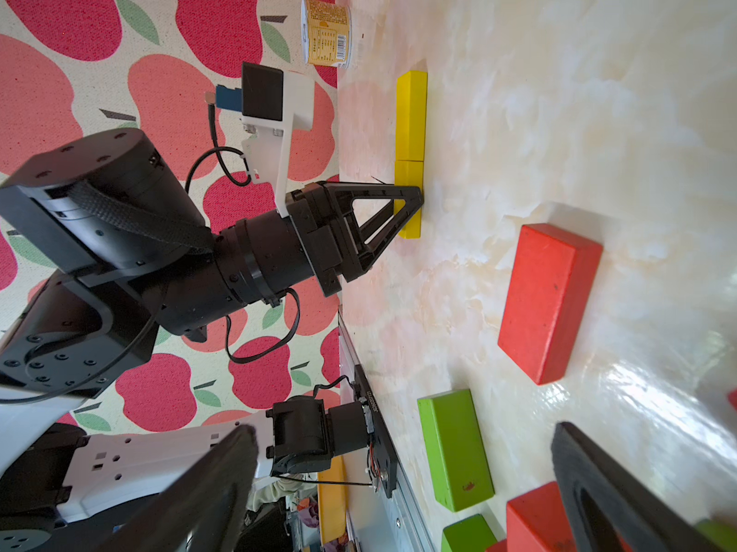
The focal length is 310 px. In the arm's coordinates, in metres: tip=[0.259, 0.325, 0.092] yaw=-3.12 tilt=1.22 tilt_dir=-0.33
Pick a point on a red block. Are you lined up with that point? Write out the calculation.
Red block: at (556, 257)
Going straight down, the gripper lands at: (595, 391)
Gap right in the picture ≈ -0.008 m
Gap up in the picture ≈ 0.050 m
Picture right, in the arm's axes = (cos(yaw), sin(yaw)) = (cos(-3.12), sin(-3.12)) = (-1.000, -0.022)
Picture up, in the arm's axes = (-sin(yaw), cos(yaw)) = (0.022, -1.000)
Move = gap right · picture right + gap up · picture up = -0.008 · (-1.000, -0.022) + 0.050 · (0.022, -1.000) = (0.009, -0.050) m
New position = tip + move = (0.259, 0.325) + (0.009, -0.050) = (0.268, 0.275) m
Length of the move = √(0.009² + (-0.050)²) = 0.051 m
Lined up (within 0.02 m)? 0.051 ≥ 0.02, so no
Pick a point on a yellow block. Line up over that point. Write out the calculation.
Yellow block: at (412, 81)
Going straight down, the gripper lands at: (595, 391)
Gap right in the picture ≈ -0.149 m
Gap up in the picture ≈ 0.160 m
Picture right, in the arm's axes = (cos(yaw), sin(yaw)) = (cos(-3.12), sin(-3.12)) = (-1.000, -0.022)
Picture up, in the arm's axes = (-sin(yaw), cos(yaw)) = (0.022, -1.000)
Move = gap right · picture right + gap up · picture up = -0.149 · (-1.000, -0.022) + 0.160 · (0.022, -1.000) = (0.153, -0.157) m
New position = tip + move = (0.259, 0.325) + (0.153, -0.157) = (0.412, 0.168) m
Length of the move = √(0.153² + (-0.157)²) = 0.219 m
Lined up before the move (within 0.02 m)? 0.219 ≥ 0.02, so no
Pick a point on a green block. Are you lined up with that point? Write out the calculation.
Green block: at (452, 435)
Going straight down, the gripper lands at: (595, 391)
Gap right in the picture ≈ -0.076 m
Gap up in the picture ≈ -0.063 m
Picture right, in the arm's axes = (cos(yaw), sin(yaw)) = (cos(-3.12), sin(-3.12)) = (-1.000, -0.022)
Picture up, in the arm's axes = (-sin(yaw), cos(yaw)) = (0.022, -1.000)
Move = gap right · picture right + gap up · picture up = -0.076 · (-1.000, -0.022) + (-0.063) · (0.022, -1.000) = (0.075, 0.065) m
New position = tip + move = (0.259, 0.325) + (0.075, 0.065) = (0.334, 0.390) m
Length of the move = √(0.075² + 0.065²) = 0.099 m
Lined up (within 0.02 m)? 0.099 ≥ 0.02, so no
